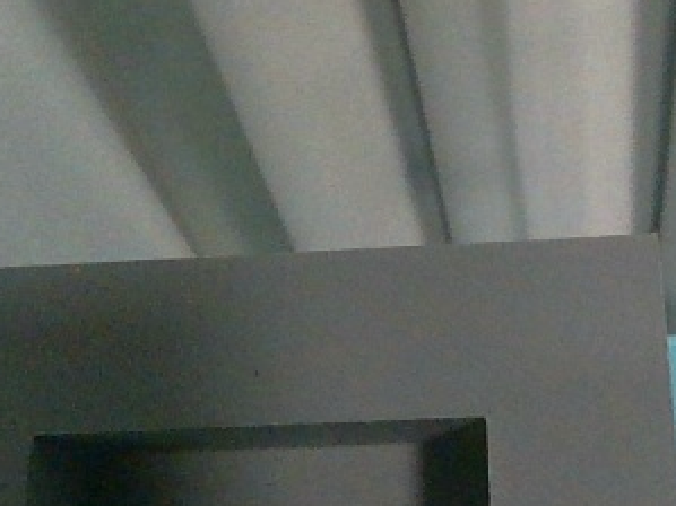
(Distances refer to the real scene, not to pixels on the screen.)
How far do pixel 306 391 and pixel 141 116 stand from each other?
11.58 inches

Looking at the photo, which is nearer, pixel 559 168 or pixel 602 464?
pixel 602 464

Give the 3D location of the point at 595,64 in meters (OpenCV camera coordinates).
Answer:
(0.085, -0.063, 0.294)

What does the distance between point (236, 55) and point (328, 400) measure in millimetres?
230

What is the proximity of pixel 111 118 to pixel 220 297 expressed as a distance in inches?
10.98

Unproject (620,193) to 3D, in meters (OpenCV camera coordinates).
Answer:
(0.109, -0.023, 0.340)

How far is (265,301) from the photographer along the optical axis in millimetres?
101

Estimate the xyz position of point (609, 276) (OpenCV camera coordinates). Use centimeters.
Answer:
(2.9, 0.2, 9.4)

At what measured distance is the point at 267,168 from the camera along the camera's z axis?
34.7 centimetres

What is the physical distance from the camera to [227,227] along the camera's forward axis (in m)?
0.412

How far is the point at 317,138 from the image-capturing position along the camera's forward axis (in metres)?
0.335

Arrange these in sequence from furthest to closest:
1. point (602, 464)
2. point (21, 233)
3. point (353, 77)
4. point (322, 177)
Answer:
point (21, 233) > point (322, 177) > point (353, 77) > point (602, 464)

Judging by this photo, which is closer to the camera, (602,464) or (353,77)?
(602,464)

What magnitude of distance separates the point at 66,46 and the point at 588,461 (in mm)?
298

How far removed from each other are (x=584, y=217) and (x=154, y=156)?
0.579ft

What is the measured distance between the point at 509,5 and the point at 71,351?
8.41 inches

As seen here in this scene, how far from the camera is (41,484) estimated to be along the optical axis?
101 mm

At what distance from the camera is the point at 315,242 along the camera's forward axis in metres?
0.370

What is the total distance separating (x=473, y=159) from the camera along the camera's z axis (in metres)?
0.334

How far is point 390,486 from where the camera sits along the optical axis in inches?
4.00

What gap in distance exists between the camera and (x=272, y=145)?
336 mm

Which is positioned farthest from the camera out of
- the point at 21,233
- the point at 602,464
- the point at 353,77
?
the point at 21,233
